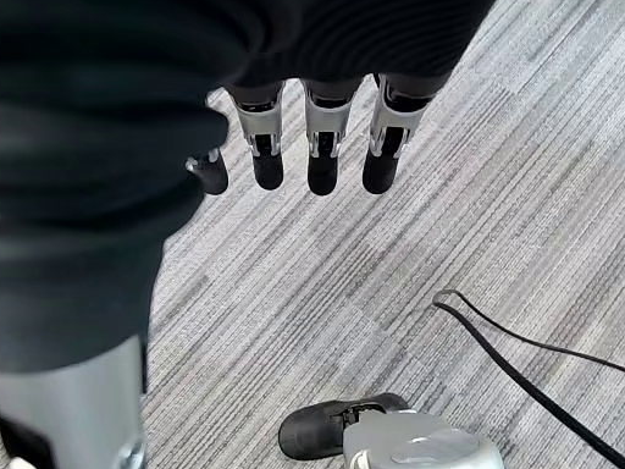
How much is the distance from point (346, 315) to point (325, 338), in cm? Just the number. 4.7
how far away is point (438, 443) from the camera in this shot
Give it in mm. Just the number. 293
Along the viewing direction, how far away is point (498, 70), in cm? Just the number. 68.3
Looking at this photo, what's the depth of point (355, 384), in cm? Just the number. 55.4
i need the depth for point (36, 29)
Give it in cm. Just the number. 3.9
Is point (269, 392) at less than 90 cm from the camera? yes
